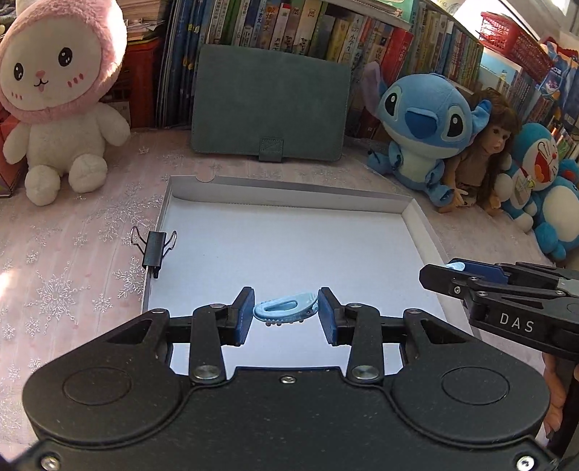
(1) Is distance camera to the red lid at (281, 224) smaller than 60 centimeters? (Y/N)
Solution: This image doesn't seem to have a red lid in it.
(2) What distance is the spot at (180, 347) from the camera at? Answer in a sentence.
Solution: Measured from the camera, the spot at (180, 347) is 17.3 centimeters away.
